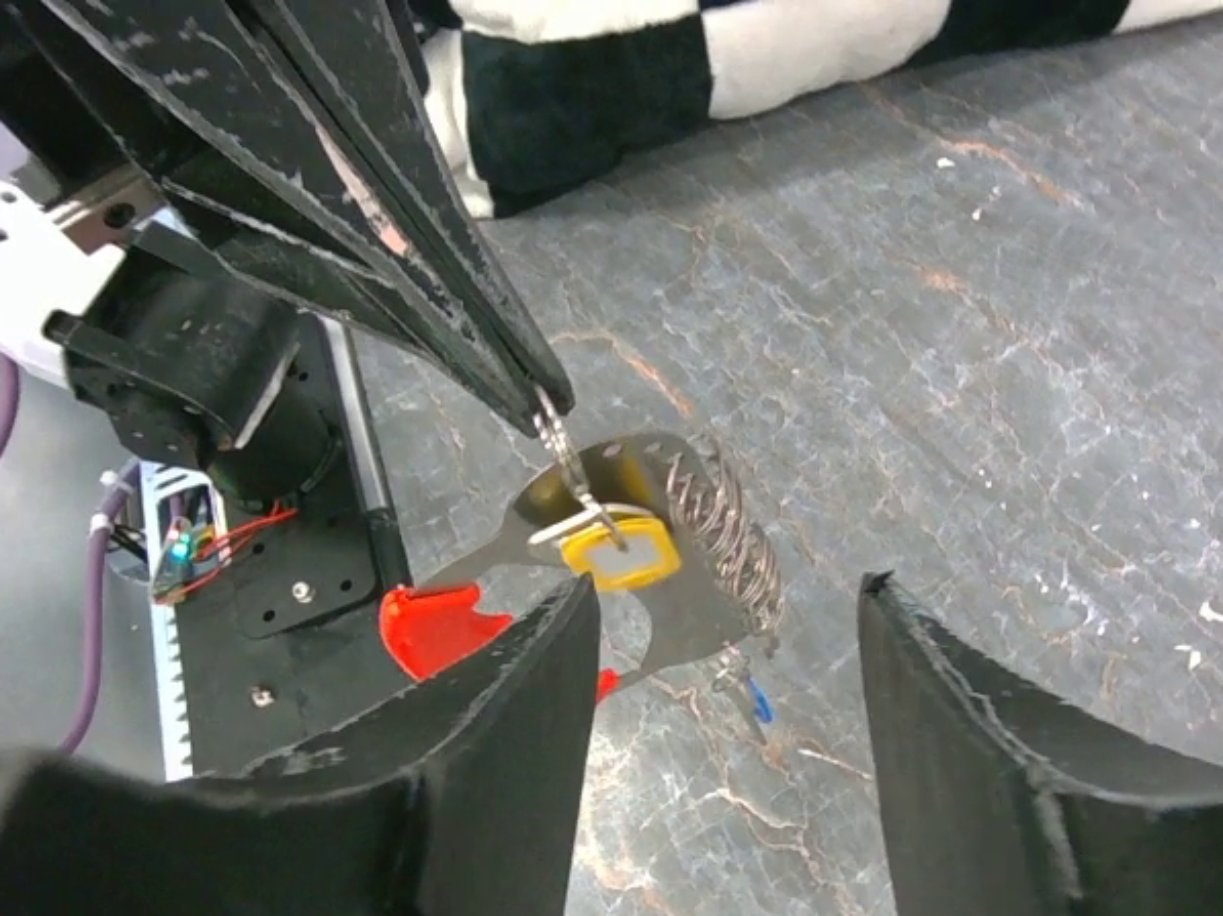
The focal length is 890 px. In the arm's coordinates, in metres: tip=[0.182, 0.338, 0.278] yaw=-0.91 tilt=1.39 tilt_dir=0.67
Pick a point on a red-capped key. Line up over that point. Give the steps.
Red-capped key: at (437, 630)
Where the gripper would land: (775, 828)
Offset right in the picture ~ -0.068 m
Offset up in the picture ~ 0.011 m
Picture right, in the arm's axes = (cos(yaw), sin(yaw)) = (cos(-0.91), sin(-0.91)) = (0.614, -0.790)
Picture up, in the arm's axes = (-sin(yaw), cos(yaw)) = (0.790, 0.614)
Move = offset right * picture right + offset up * picture up = -0.068 * (0.614, -0.790) + 0.011 * (0.790, 0.614) = (-0.033, 0.060) m
New position = tip + move = (0.182, 0.338) + (-0.033, 0.060) = (0.149, 0.398) m
Distance to move = sqrt((-0.033)**2 + 0.060**2) = 0.068 m
Lined up before the move (within 0.02 m)? 0.068 >= 0.02, so no
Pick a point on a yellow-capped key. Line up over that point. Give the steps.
Yellow-capped key: at (629, 568)
Where the gripper would land: (775, 828)
Offset right in the picture ~ -0.022 m
Offset up in the picture ~ 0.019 m
Picture right, in the arm's axes = (cos(yaw), sin(yaw)) = (cos(-0.91), sin(-0.91)) = (0.614, -0.790)
Picture up, in the arm's axes = (-sin(yaw), cos(yaw)) = (0.790, 0.614)
Move = offset right * picture right + offset up * picture up = -0.022 * (0.614, -0.790) + 0.019 * (0.790, 0.614) = (0.002, 0.029) m
New position = tip + move = (0.182, 0.338) + (0.002, 0.029) = (0.184, 0.367) m
Distance to move = sqrt(0.002**2 + 0.029**2) = 0.029 m
Lined up before the move (within 0.02 m)? 0.029 >= 0.02, so no
